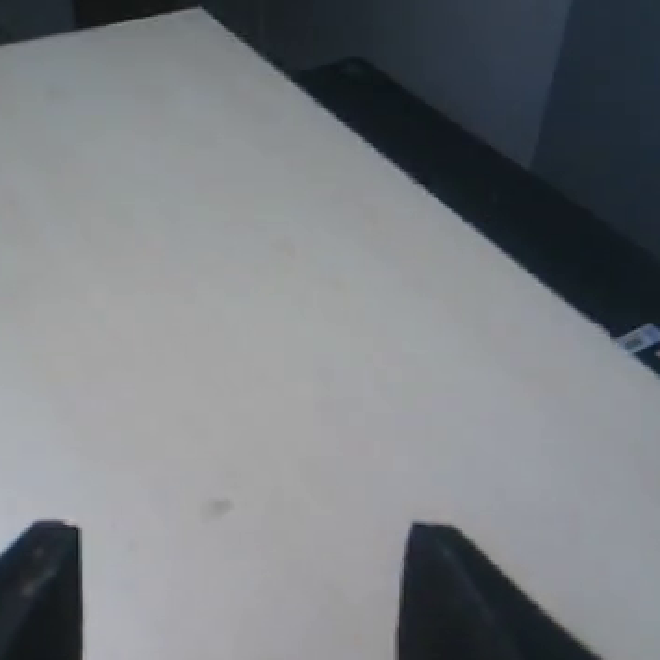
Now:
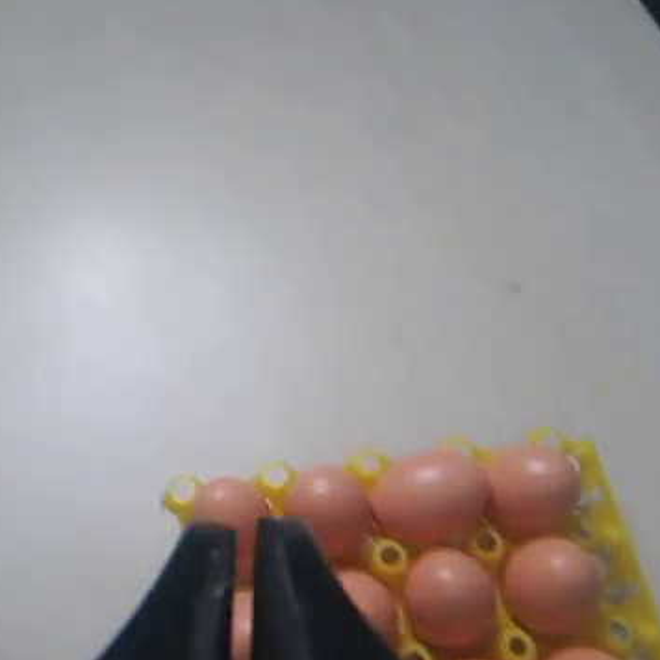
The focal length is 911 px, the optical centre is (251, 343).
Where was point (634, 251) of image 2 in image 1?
[353, 391]
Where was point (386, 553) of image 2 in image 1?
out of view
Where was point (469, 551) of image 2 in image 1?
out of view
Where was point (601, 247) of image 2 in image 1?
[302, 393]
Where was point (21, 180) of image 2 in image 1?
out of view
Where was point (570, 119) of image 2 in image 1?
[234, 236]
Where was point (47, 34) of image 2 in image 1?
out of view
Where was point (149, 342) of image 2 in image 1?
out of view
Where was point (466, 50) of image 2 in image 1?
[84, 174]
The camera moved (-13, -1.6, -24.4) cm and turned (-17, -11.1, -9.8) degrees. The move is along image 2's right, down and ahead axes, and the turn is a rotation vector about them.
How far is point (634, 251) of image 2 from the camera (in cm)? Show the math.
Same point in image 1: (353, 391)
Lens distortion: small
With the camera's turn undone = (353, 391) rotated by (17, 11.1, 9.8) degrees = (557, 147)
Disparity in y = 147 - 251 = -104 px
Pixels from centre = 147 - 343 = -196 px
Depth = (focal length * move down - pixels from centre * move ahead) / disparity = (911 * (-1.6) - (-196) * (-24.4)) / (-104) = (-1457.6 - 4782.4) / (-104) = -6240 / (-104) = 60.0 cm
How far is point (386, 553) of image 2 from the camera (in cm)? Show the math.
Same point in image 1: out of view, so can't triangulate
Depth by eye ≈ 45.4 cm
